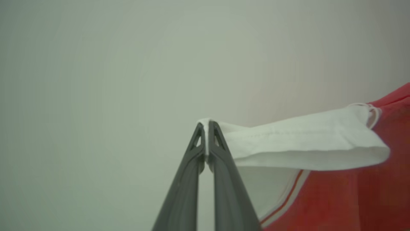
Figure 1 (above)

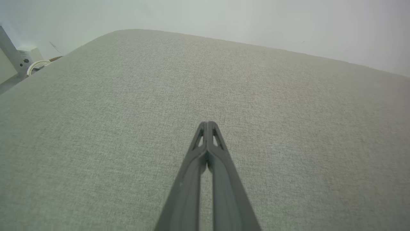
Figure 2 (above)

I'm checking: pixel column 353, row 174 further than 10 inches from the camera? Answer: nope
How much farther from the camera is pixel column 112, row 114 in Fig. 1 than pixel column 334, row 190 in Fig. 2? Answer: 5.9 inches
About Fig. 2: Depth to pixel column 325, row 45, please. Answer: ~20.1 inches
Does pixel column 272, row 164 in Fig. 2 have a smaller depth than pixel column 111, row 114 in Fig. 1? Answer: yep
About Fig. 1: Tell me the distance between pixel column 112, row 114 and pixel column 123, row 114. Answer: ~0.9 inches
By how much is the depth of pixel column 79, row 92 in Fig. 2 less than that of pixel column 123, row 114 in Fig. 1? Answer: 4.0 inches
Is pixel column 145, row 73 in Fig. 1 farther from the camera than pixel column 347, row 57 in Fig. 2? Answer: nope
